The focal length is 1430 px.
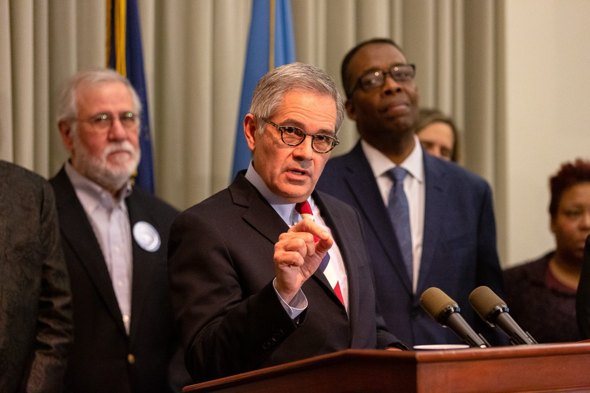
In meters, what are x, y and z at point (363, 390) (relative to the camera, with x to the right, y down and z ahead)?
(0.14, 0.39, 2.86)

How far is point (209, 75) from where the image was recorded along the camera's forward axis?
29.0 feet

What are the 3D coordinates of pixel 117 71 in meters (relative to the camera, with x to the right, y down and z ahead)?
(-0.96, -0.67, 7.74)

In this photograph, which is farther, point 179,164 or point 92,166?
point 179,164

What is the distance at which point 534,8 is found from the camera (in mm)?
11609

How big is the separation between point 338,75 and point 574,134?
2.62 m

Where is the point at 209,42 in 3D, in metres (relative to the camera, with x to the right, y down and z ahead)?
(-0.53, -0.96, 8.89)

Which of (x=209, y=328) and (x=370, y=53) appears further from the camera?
(x=370, y=53)

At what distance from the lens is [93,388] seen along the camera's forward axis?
6023 mm

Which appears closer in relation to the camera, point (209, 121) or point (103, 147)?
point (103, 147)

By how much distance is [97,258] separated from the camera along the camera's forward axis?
6.29 meters

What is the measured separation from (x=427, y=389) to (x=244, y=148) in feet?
17.9

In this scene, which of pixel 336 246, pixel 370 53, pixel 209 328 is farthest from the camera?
pixel 370 53

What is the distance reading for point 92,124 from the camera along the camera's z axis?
7012 mm

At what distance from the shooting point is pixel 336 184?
6.68 metres

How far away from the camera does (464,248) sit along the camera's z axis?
658 cm

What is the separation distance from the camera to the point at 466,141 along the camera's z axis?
1110 centimetres

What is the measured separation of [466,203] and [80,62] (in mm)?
2468

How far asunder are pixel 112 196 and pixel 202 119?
5.89 ft

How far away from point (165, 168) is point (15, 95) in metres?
1.57

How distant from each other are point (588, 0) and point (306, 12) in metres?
3.17

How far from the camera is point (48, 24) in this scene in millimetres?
7859

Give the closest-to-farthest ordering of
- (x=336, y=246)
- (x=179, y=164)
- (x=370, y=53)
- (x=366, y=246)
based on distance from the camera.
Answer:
1. (x=336, y=246)
2. (x=366, y=246)
3. (x=370, y=53)
4. (x=179, y=164)
